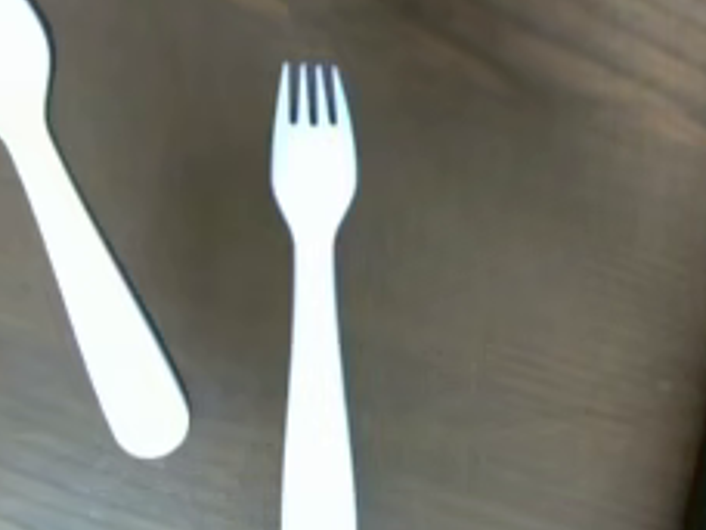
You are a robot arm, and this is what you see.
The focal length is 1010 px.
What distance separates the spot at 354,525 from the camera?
11.9 inches
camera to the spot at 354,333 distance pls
12.3 inches
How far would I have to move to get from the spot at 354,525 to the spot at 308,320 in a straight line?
2.5 inches
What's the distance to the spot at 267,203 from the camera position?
12.4 inches
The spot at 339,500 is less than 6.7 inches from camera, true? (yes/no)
No
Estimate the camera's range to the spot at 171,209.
12.2 inches
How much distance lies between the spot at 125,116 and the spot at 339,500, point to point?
5.3 inches
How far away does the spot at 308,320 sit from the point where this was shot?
12.2 inches
